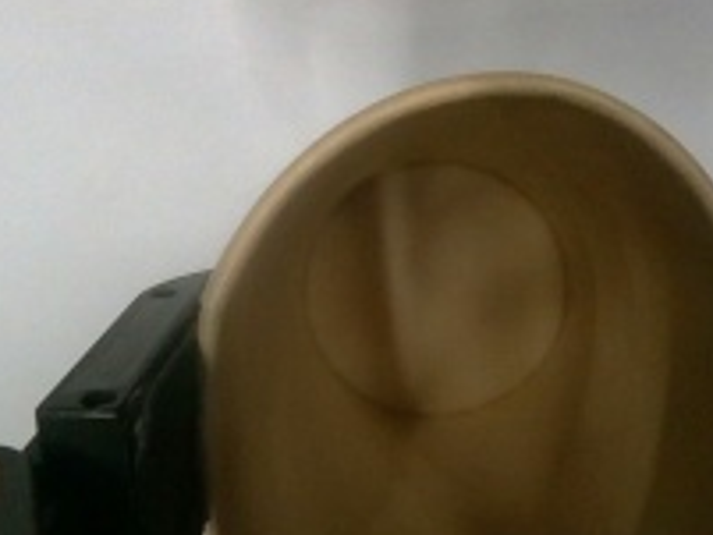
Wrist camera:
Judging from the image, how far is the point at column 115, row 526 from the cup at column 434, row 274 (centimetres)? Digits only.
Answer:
9.8
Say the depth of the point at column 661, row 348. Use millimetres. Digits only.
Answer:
105
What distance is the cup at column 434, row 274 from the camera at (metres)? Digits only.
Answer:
0.157
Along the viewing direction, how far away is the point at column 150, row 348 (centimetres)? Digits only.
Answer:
7.7
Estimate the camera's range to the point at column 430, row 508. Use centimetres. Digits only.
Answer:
13.1
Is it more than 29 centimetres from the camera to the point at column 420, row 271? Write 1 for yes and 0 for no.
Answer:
0
